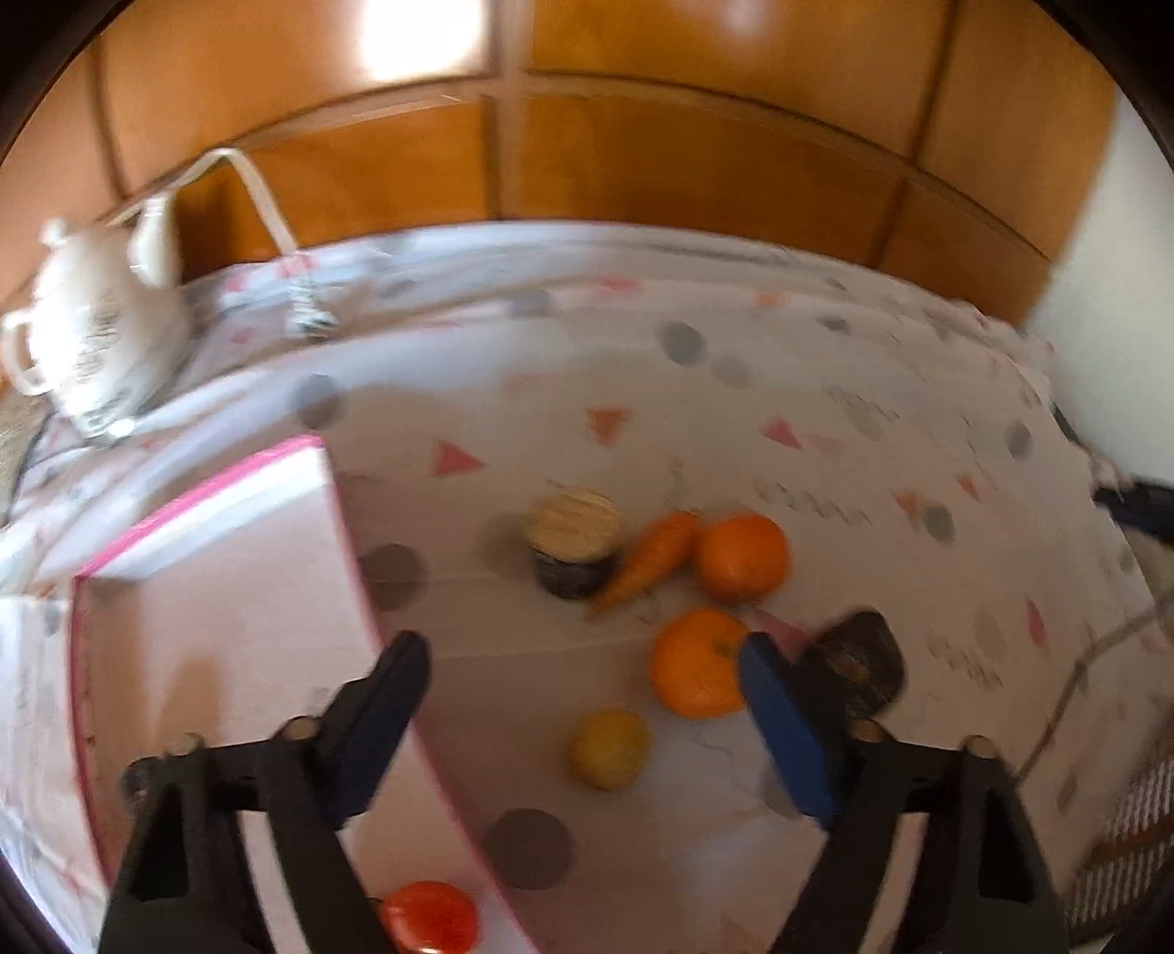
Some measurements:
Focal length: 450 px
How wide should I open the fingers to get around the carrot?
2.0 cm.
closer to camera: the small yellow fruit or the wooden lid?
The small yellow fruit.
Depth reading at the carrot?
18.0 cm.
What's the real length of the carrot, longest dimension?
5.5 cm.
